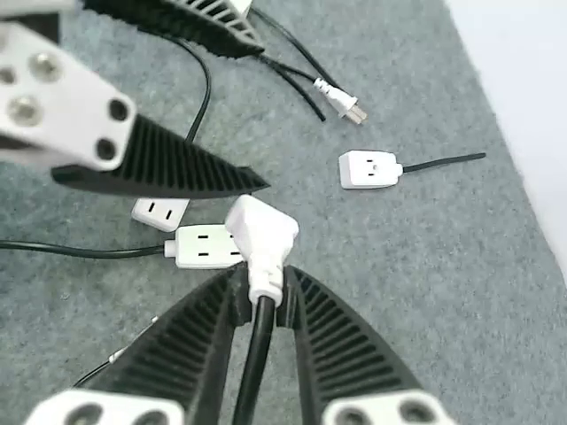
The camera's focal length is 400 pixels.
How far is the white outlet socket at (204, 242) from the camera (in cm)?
27.0
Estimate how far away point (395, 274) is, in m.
0.357
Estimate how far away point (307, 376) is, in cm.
8.7
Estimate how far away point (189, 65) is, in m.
0.305
